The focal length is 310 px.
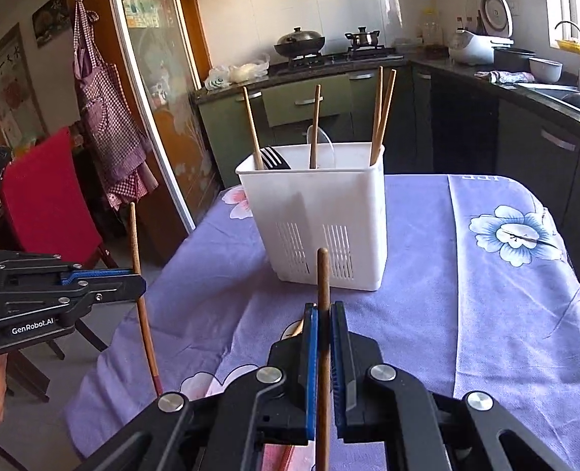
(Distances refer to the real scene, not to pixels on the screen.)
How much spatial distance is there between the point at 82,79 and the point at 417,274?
1.389 meters

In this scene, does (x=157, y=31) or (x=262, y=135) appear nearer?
(x=157, y=31)

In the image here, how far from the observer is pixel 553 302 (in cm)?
25.3

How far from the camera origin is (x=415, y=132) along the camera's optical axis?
1.764m

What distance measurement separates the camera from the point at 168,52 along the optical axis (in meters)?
1.395

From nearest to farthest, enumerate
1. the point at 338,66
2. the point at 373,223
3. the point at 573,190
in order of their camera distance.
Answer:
the point at 373,223 → the point at 573,190 → the point at 338,66

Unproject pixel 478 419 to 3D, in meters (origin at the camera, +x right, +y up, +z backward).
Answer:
(0.045, -0.045, -0.056)

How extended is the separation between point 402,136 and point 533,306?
1737mm

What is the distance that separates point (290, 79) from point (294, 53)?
0.281 m

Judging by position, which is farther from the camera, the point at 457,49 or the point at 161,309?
the point at 457,49

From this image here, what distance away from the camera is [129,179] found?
1.323 meters

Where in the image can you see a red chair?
(48,198)

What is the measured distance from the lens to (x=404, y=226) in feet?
1.417

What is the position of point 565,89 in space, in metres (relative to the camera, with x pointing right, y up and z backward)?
(0.999, 0.556, -0.713)

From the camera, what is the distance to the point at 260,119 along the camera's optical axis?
68.00 inches

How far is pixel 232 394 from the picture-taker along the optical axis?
7.6 cm

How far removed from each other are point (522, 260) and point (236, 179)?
183.5cm

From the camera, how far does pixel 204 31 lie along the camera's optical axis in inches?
73.64
